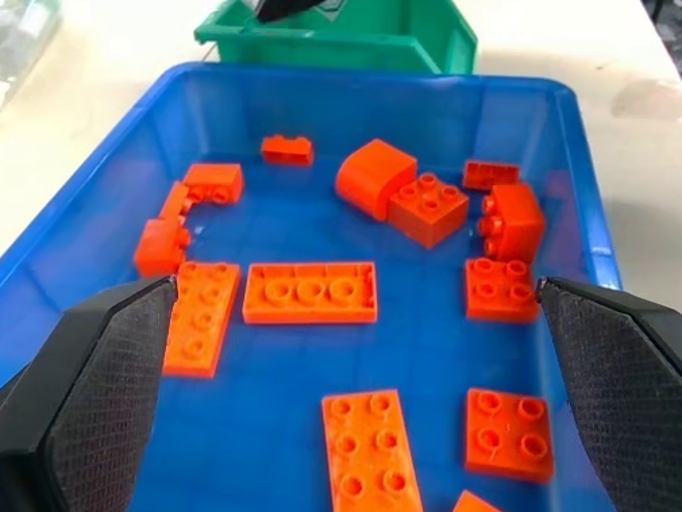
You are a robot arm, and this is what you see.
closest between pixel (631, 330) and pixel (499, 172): pixel (631, 330)
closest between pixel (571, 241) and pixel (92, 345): pixel (92, 345)
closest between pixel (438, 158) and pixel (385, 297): pixel (385, 297)
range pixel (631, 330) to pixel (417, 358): 16 cm
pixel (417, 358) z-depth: 23 cm
